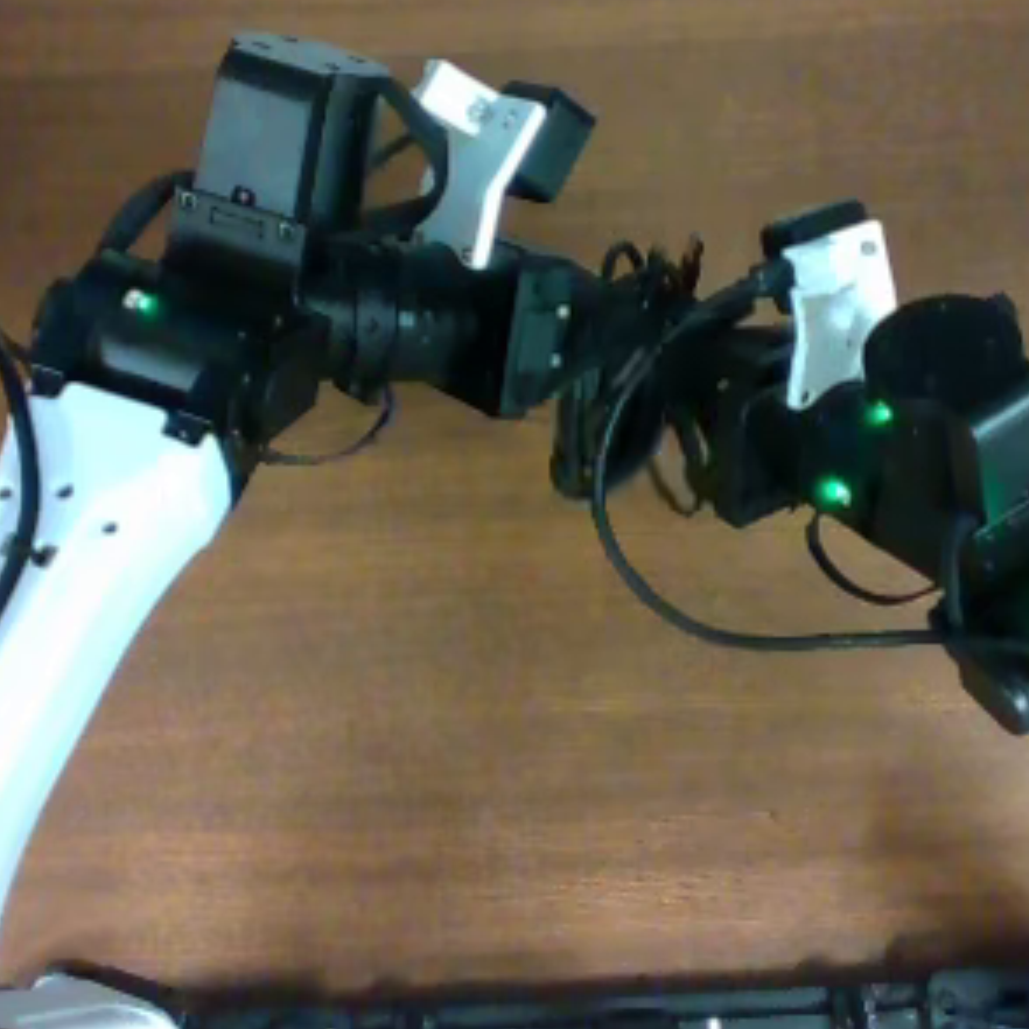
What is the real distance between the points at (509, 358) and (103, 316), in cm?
16.4
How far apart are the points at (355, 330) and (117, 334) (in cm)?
11.3
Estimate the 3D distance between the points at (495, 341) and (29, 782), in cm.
25.1
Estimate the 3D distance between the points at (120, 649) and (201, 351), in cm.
9.6
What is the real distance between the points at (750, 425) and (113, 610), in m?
0.289
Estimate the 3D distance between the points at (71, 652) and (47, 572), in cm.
2.5
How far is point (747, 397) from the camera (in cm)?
66.0
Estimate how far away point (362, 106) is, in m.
0.567
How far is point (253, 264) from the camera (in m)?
0.560
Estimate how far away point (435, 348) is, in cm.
62.4
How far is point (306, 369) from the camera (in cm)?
54.8
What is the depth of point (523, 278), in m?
0.609
